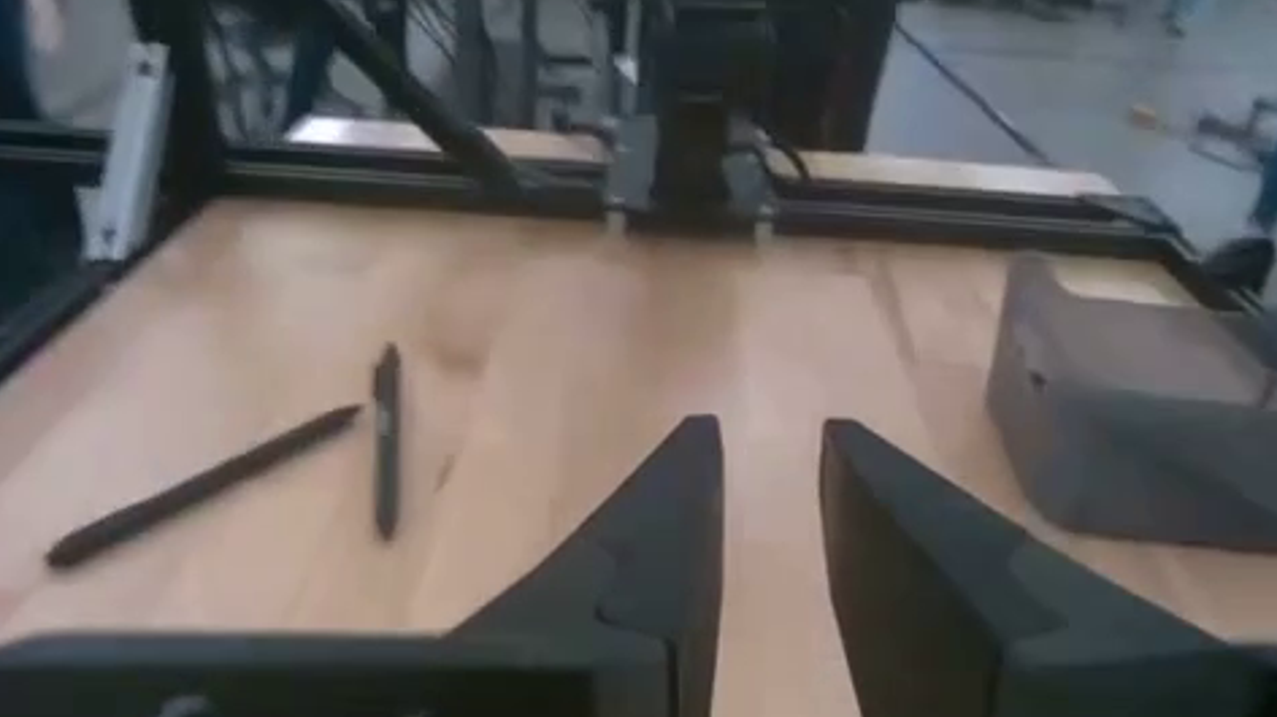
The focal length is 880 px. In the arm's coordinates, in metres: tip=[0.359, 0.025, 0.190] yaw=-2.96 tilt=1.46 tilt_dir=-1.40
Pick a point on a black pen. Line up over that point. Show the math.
Black pen: pixel (142, 515)
Where the gripper would land: below the picture
Gap right in the picture ~ -0.217 m
Gap up in the picture ~ 0.195 m
Picture right, in the arm's axes = (cos(yaw), sin(yaw)) = (cos(-2.96), sin(-2.96)) = (-0.984, -0.181)
Picture up, in the arm's axes = (-sin(yaw), cos(yaw)) = (0.181, -0.984)
Move = gap right * picture right + gap up * picture up = -0.217 * (-0.984, -0.181) + 0.195 * (0.181, -0.984) = (0.249, -0.153) m
New position = tip + move = (0.359, 0.025) + (0.249, -0.153) = (0.608, -0.128) m
Length of the move = sqrt(0.249**2 + (-0.153)**2) = 0.292 m
Lined up before the move (within 0.02 m)? 0.292 >= 0.02, so no
